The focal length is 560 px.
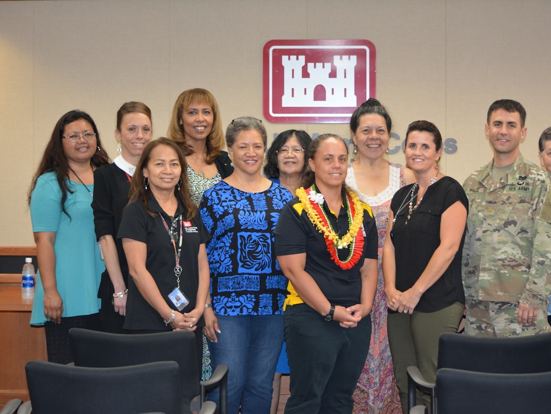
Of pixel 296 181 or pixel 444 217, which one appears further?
pixel 296 181

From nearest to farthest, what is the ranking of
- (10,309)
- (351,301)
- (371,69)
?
(351,301)
(10,309)
(371,69)

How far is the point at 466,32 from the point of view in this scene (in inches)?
221

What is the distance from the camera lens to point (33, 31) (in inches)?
225

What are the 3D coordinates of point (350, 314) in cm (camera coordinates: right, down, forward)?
(34, 48, 252)

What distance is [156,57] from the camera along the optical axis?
5722 mm

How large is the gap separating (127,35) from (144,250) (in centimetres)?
385

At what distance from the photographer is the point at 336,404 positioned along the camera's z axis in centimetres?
256

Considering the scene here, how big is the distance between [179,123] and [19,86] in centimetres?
329

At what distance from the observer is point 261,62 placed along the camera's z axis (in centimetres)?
569

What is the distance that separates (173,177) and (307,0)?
144 inches

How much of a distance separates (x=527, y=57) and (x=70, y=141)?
4.60m

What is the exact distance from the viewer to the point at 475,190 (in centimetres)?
294

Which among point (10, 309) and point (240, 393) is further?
point (10, 309)

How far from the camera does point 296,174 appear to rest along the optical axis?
3.44 meters

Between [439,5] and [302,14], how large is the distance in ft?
4.48

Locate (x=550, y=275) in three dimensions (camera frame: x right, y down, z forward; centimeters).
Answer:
(134, 34, 274)

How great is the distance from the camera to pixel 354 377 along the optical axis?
2568 millimetres

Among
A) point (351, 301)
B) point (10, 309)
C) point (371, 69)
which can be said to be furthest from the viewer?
point (371, 69)

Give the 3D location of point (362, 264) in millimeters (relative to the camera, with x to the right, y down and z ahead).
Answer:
(410, 272, 2657)

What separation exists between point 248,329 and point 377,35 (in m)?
3.86

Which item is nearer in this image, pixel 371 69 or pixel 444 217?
pixel 444 217

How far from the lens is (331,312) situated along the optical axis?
248 centimetres
